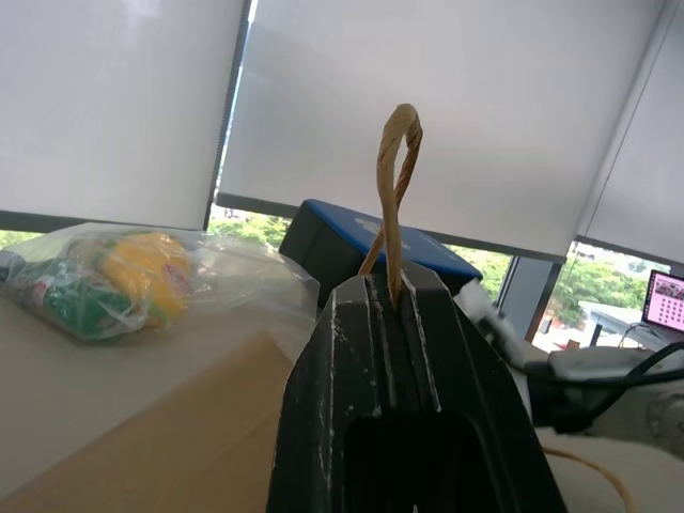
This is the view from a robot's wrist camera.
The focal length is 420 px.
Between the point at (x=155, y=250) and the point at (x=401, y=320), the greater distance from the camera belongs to the point at (x=155, y=250).
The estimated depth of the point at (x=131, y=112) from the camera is 24.6 inches.
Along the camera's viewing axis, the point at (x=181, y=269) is 18.1 inches out.
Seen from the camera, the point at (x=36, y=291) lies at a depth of 15.7 inches.
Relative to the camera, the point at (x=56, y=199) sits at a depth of 24.1 inches.
